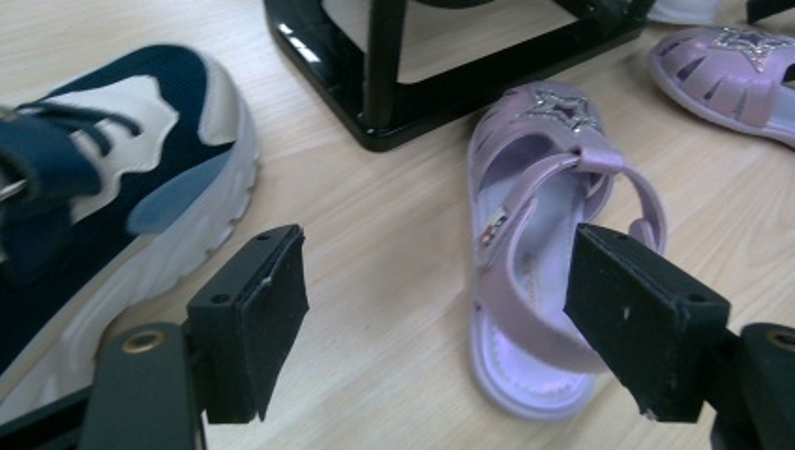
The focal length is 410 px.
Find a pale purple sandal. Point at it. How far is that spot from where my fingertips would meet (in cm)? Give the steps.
Where the fingertips would meet: pixel (432, 252), depth ~ 11.4 cm
Pale purple sandal: pixel (544, 160), depth ~ 15.2 cm
Ahead = object depth - fingertip depth = 15.2 - 11.4 = 3.8 cm
Right of the fingertips ~ 4.5 cm
Down from the fingertips ~ -3.2 cm
Straight-line distance = sqrt(ahead**2 + right**2 + down**2) = sqrt(3.8**2 + 4.5**2 + (-3.2)**2) = 6.7 cm
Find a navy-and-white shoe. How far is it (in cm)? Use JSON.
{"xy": [128, 152], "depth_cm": 14.6}
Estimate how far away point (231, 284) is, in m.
0.07
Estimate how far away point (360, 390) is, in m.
0.17
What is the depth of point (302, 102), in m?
0.25
